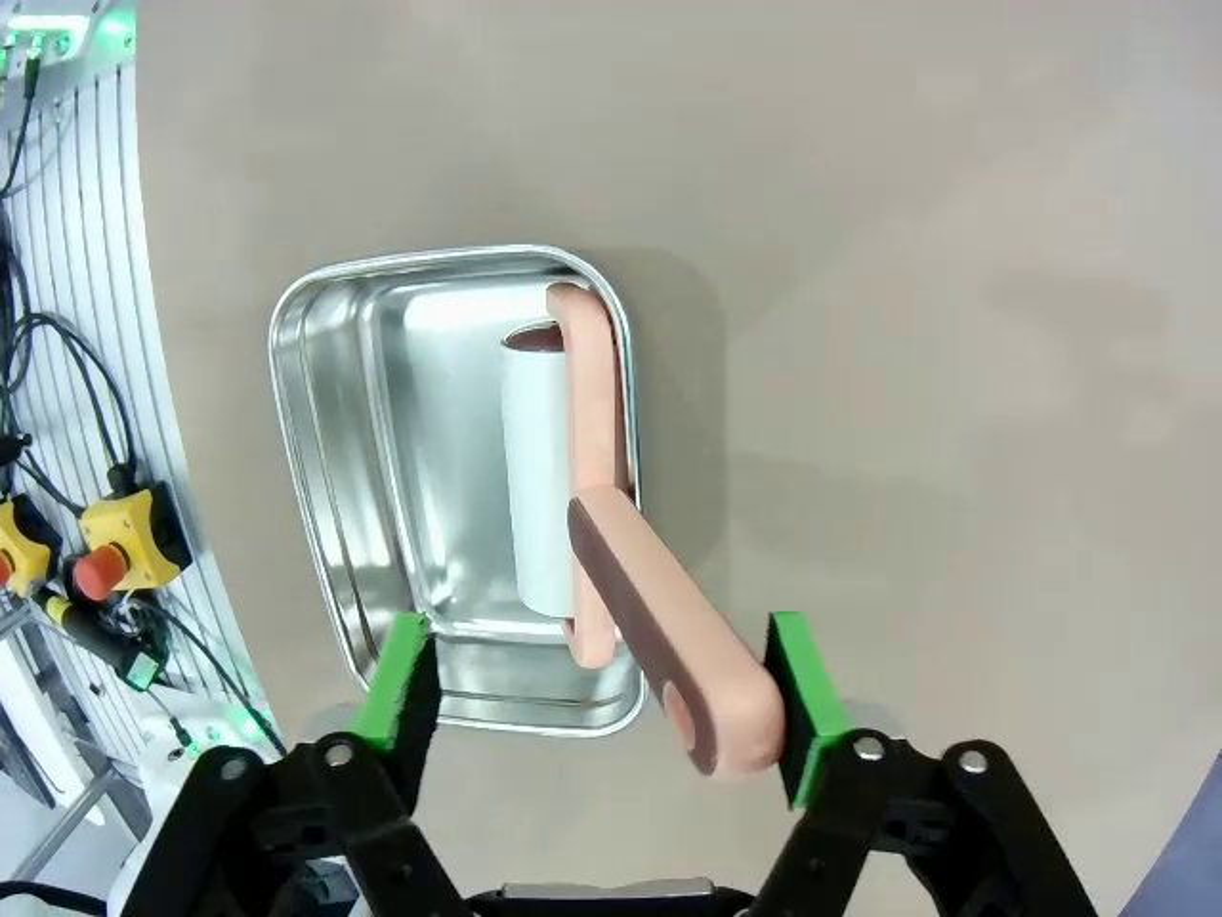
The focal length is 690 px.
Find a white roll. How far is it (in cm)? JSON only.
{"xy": [531, 377], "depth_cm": 21.8}
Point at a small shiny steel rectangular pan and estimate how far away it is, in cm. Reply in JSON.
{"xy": [384, 344], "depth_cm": 27.2}
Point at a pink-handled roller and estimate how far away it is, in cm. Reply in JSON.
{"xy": [718, 696], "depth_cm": 11.7}
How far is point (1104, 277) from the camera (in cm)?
21.5
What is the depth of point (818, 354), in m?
0.248
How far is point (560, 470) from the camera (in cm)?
22.8
